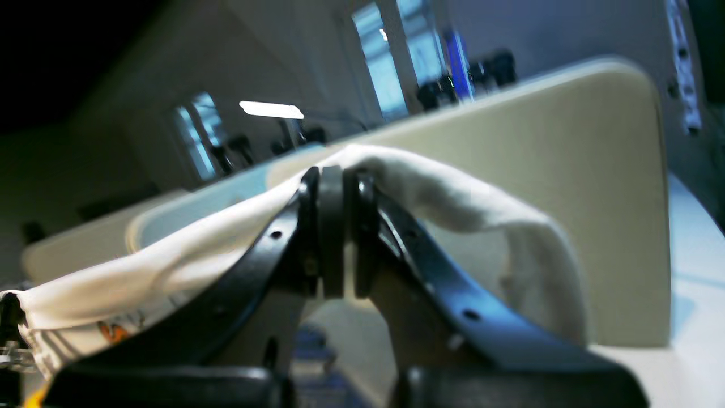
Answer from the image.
Question: what depth is point 235,183 at
Measure in m. Tell me briefly.
Answer: Its depth is about 0.851 m.

Question: How far into the scene is point 580,81, counting from the camera, in m? Tell me briefly.
Answer: Close to 0.383 m.

Question: Give the depth of point 611,72 relative to the camera. Measure in m. Tell me briefly.
Answer: The camera is 0.368 m from point 611,72.

Question: Could you work out the distance between point 611,72 and point 662,271, in m? Tell me briefly.
Answer: Roughly 0.287 m.

Question: Give the depth of point 703,321 relative to the camera. Measure in m. Tell me briefly.
Answer: Depth: 0.495 m.

